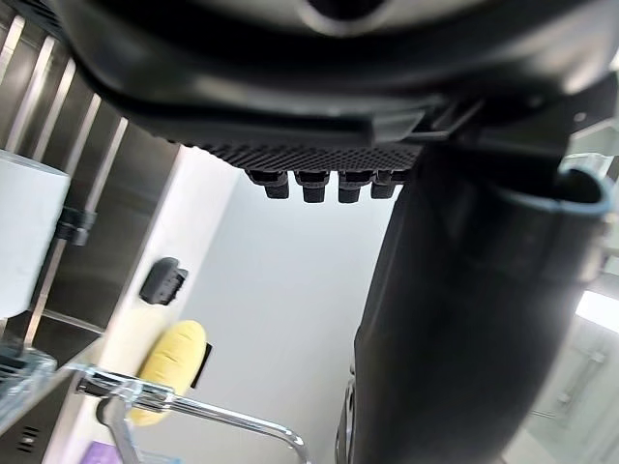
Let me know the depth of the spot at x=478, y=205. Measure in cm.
I'd estimate 4.6cm.
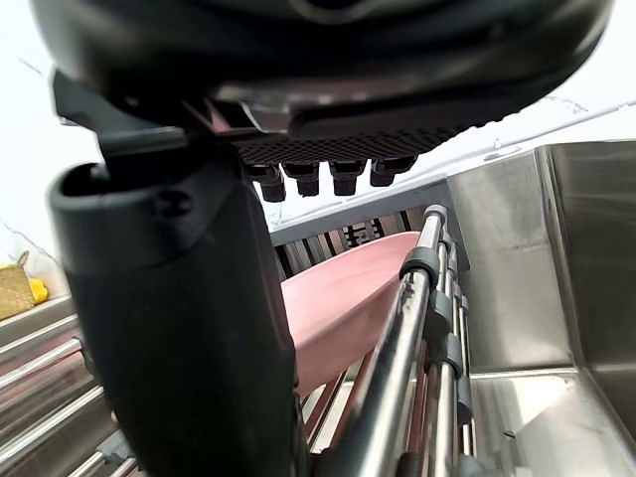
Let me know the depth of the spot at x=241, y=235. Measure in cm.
I'd estimate 5.6cm.
